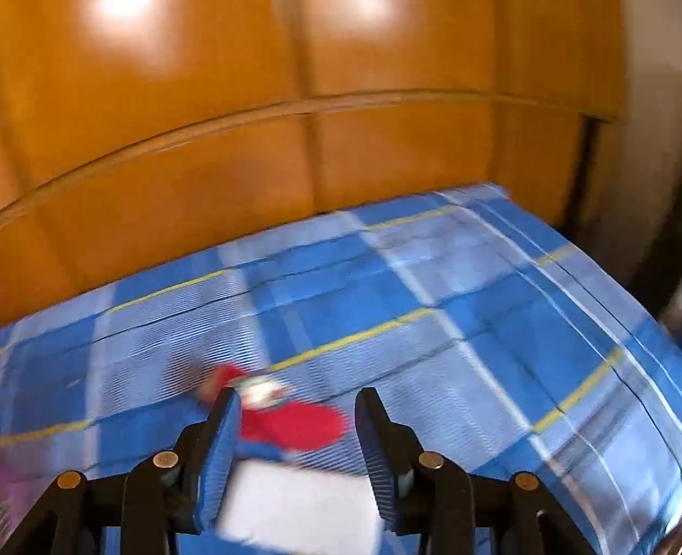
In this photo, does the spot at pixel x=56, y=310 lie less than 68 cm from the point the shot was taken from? yep
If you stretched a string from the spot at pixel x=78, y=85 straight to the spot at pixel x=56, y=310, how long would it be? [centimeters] 30.6
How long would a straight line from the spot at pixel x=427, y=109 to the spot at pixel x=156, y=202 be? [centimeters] 42.5
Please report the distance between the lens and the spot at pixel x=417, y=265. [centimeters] 38.0
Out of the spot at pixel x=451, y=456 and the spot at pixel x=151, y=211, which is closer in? spot at pixel x=451, y=456
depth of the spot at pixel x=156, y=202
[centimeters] 38.3
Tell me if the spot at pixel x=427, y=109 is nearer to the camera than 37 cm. nope
